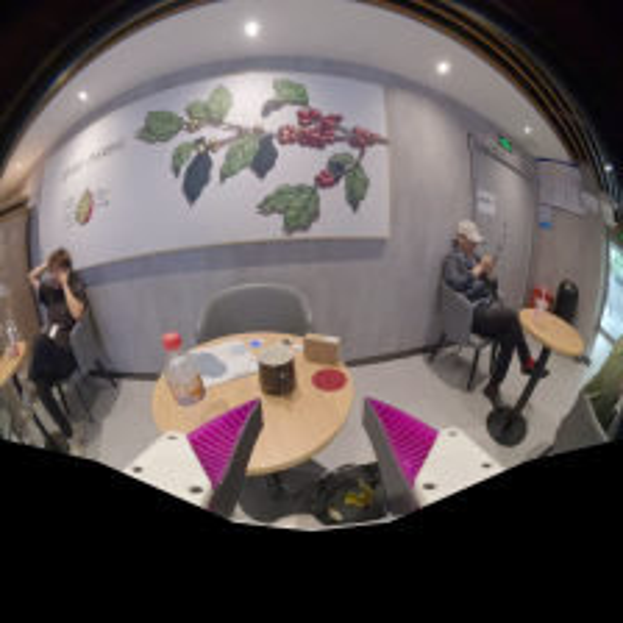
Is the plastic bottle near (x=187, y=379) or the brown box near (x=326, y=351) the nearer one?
The plastic bottle
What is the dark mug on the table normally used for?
It is normally used for drinking beverages such as coffee or tea.
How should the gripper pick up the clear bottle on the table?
Grip its sides gently, keeping it upright.
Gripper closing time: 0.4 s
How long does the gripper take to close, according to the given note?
The gripper takes 0.4 s to close.
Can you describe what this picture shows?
A gripper with magenta-lined fingers faces a round wooden table holding a bottle, a mug and other small items in a café-like room, with two people seated on either side and a large plant picture on the wall.
